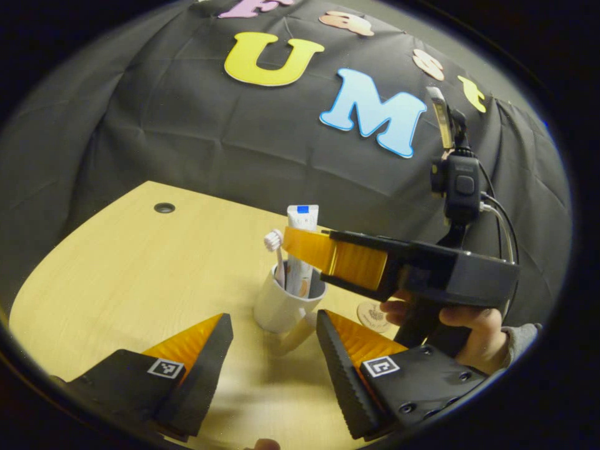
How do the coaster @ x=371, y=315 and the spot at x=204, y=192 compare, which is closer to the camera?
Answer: coaster @ x=371, y=315
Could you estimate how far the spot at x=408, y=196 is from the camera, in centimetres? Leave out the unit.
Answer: 81.9
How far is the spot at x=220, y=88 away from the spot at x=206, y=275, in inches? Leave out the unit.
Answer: 29.7
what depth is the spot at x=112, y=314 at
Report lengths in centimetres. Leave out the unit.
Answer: 15.8
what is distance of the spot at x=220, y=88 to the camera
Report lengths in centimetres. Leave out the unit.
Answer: 55.3
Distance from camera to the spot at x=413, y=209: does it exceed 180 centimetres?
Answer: No.
